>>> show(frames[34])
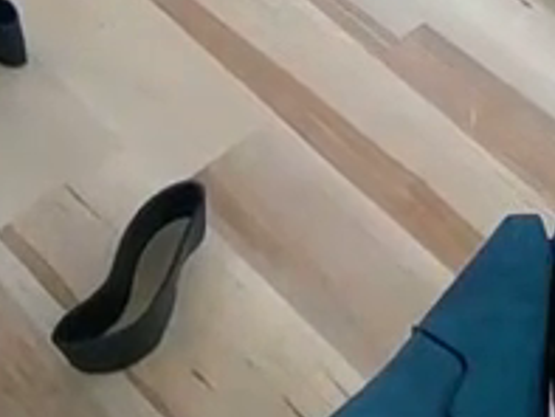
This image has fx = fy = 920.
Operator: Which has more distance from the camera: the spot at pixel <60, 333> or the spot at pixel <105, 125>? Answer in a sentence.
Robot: The spot at pixel <105, 125> is farther.
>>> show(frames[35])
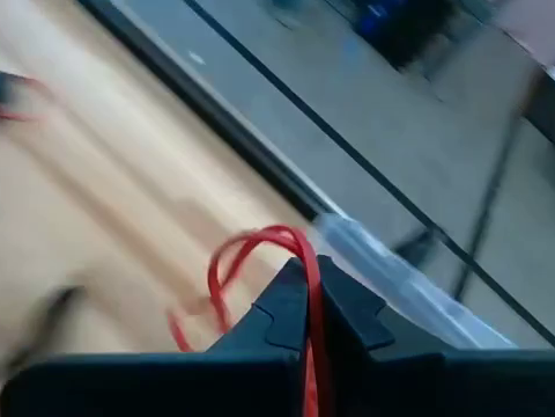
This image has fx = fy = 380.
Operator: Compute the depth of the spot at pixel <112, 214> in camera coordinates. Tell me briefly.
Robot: About 10.9 in from the camera.
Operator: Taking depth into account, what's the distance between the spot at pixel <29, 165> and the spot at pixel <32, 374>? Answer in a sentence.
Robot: I'd say 11.1 in.
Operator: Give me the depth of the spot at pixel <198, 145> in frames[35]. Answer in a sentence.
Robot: The depth is 13.6 in.
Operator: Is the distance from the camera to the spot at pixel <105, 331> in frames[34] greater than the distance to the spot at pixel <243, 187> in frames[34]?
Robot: Nope.
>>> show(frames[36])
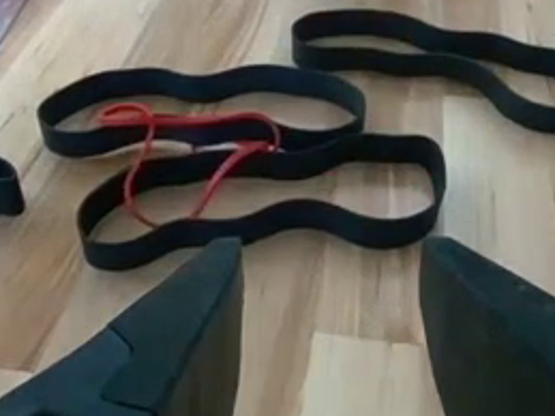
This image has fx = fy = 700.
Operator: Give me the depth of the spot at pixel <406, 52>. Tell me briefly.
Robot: Somewhere near 14.0 in.
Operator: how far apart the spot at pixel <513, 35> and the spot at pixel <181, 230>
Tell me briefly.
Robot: Close to 8.8 in.
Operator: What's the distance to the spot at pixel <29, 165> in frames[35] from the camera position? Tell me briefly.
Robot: Roughly 10.5 in from the viewpoint.
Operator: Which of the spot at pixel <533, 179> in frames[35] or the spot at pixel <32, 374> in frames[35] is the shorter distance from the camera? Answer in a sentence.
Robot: The spot at pixel <32, 374> in frames[35] is closest.
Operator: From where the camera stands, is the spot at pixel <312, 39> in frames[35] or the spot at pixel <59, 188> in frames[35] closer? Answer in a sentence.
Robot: The spot at pixel <59, 188> in frames[35] is closer.
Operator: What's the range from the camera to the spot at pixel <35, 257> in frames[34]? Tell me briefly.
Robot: Roughly 11.3 in.
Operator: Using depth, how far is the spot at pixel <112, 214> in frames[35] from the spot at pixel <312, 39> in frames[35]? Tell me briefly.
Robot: Roughly 88.5 in.
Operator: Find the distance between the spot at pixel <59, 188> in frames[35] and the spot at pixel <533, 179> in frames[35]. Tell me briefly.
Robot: Just about 121.8 in.
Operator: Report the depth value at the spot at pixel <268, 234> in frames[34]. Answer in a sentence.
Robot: The camera is 11.5 in from the spot at pixel <268, 234> in frames[34].
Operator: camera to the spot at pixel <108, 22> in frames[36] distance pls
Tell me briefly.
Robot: Looks like 15.2 in.
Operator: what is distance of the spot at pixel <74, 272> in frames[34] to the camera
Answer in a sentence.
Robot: That's 11.2 in.
